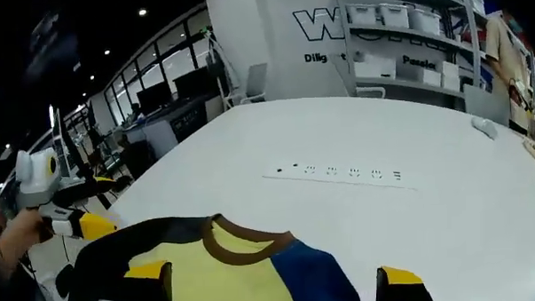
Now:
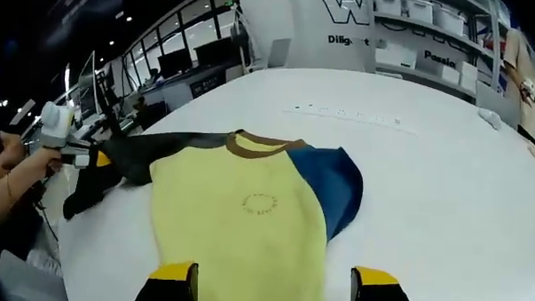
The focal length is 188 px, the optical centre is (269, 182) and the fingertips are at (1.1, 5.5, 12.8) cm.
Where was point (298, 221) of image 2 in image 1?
out of view
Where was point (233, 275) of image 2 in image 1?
out of view
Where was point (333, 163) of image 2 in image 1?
[323, 278]
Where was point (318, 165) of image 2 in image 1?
[308, 280]
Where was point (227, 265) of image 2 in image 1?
out of view
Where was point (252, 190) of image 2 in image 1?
out of view
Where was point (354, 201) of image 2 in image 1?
out of view
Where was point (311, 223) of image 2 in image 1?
out of view
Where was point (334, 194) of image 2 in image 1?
out of view
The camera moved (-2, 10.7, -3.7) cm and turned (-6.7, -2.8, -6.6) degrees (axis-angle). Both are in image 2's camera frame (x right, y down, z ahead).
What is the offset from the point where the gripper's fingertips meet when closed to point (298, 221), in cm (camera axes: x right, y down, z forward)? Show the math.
Match in image 1: out of view, so can't triangulate
Depth by eye ≈ 16.9 cm
Right of the camera = (x − centre x) × depth ÷ focal length = (298 − 269) × 16.9 ÷ 188 = 2.6 cm
Down from the camera = (y − centre y) × depth ÷ focal length = (221 − 182) × 16.9 ÷ 188 = 3.5 cm
Offset = (right, down, depth) − fingertips = (2.6, 3.5, 16.9) − (1.1, 5.5, 12.8) = (1.5, -2.0, 4.1) cm
Between the fingers? no
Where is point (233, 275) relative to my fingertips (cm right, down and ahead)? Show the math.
Match in image 1: out of view, so can't triangulate
Depth by eye ≈ 14.4 cm
Right of the camera ≈ -3.0 cm
Down from the camera ≈ 8.0 cm
Offset = (right, down, depth) − fingertips = (-3.0, 8.0, 14.4) − (1.1, 5.5, 12.8) = (-4.1, 2.5, 1.6) cm
Between the fingers? no
